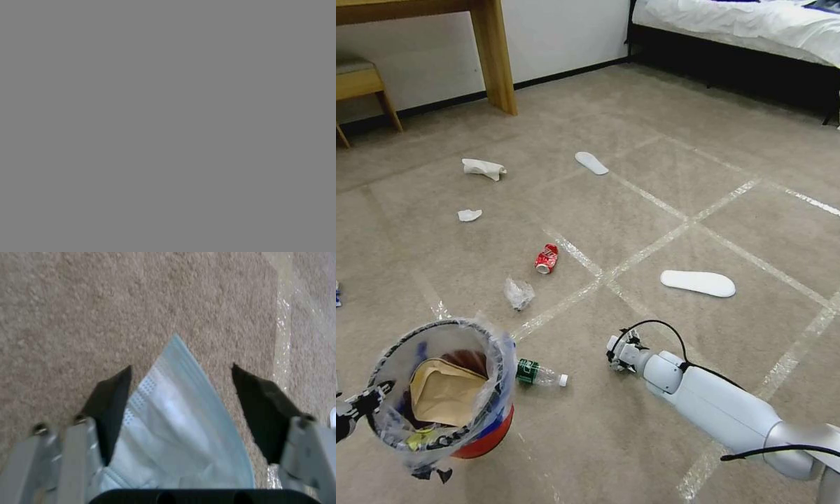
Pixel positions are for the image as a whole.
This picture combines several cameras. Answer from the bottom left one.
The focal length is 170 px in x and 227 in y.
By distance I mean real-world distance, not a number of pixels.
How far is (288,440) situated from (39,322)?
0.484ft

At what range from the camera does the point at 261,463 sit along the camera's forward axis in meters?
0.20

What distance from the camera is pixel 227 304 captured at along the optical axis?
202 millimetres

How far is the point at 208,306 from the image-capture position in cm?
18.5

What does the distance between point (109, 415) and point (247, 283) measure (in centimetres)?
22.4

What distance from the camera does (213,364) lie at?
0.18 m

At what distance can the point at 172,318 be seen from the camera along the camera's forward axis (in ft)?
0.52

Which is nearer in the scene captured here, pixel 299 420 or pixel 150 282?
pixel 299 420

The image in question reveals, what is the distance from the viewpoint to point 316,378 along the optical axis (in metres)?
0.29

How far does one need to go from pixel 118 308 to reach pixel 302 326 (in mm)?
314

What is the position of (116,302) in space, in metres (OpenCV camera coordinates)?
(-0.040, -0.044, 0.134)

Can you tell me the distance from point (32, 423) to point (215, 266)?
0.669ft

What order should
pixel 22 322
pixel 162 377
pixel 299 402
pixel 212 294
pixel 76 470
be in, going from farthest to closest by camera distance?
pixel 299 402 > pixel 212 294 > pixel 162 377 > pixel 22 322 > pixel 76 470

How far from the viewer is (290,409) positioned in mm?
82

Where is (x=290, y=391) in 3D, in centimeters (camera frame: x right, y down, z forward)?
(18.0, 1.5, 24.8)

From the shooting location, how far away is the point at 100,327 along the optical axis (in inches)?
4.93

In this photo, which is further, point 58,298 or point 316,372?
point 316,372
